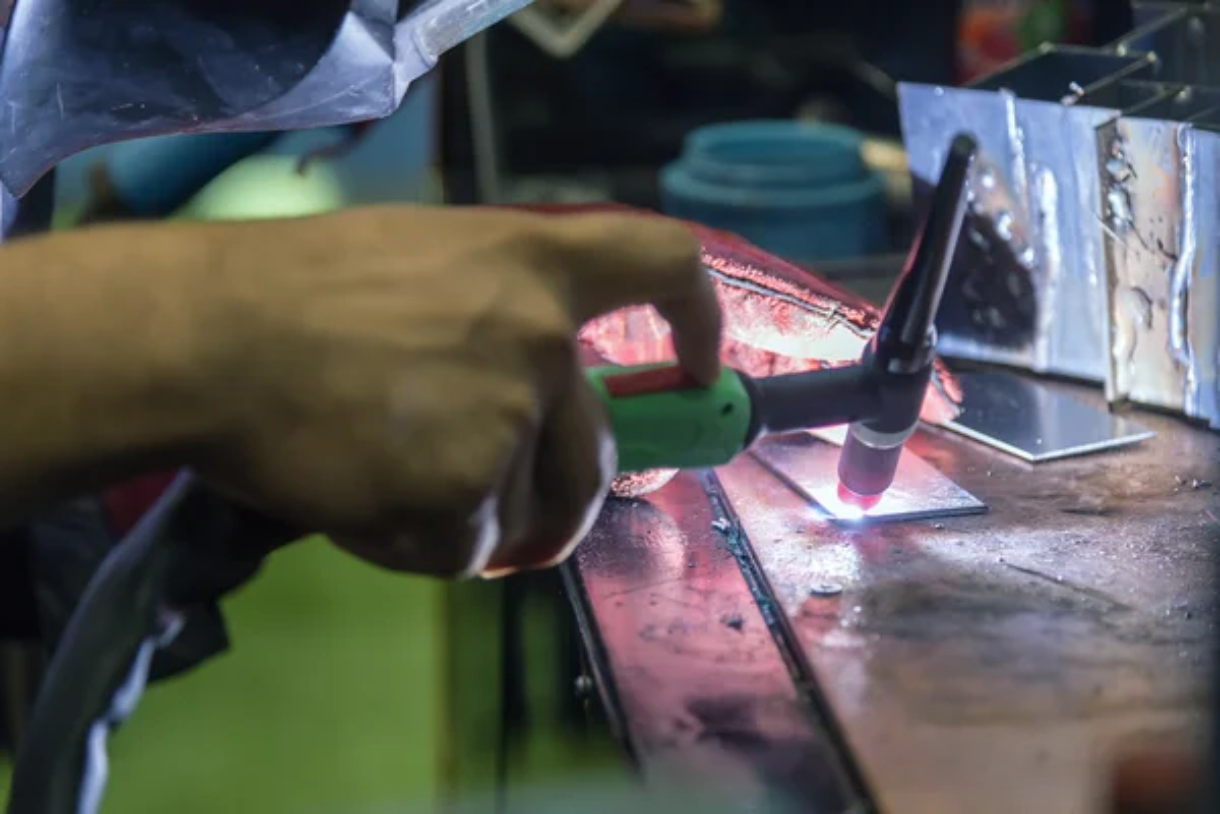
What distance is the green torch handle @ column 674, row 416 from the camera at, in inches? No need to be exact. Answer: It's roughly 26 inches from the lens.
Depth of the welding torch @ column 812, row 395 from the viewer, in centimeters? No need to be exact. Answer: The camera is 69 centimeters from the welding torch @ column 812, row 395.
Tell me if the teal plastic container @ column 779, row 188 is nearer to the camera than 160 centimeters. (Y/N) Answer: Y
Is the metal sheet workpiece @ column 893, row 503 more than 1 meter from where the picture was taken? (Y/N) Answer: N
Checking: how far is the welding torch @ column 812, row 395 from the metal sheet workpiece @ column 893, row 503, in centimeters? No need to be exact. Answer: I get 11 centimeters.
